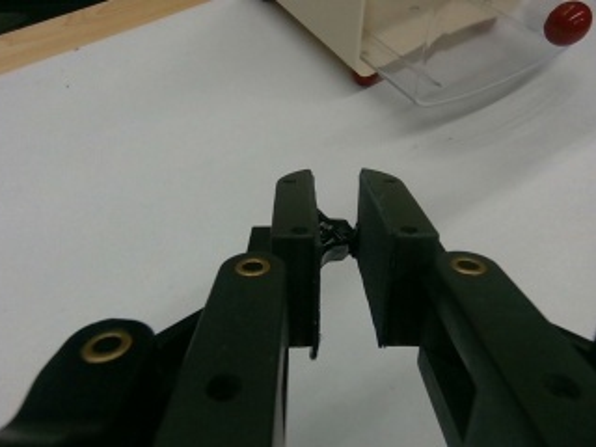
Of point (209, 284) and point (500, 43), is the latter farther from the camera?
yes
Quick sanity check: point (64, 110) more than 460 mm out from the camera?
no
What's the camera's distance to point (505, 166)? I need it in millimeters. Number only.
201
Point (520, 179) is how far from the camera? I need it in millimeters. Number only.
195
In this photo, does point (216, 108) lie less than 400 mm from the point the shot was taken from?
yes
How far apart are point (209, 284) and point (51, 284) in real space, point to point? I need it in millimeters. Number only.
74
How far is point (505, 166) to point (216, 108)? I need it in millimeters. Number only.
165
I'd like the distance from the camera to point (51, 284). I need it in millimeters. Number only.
186
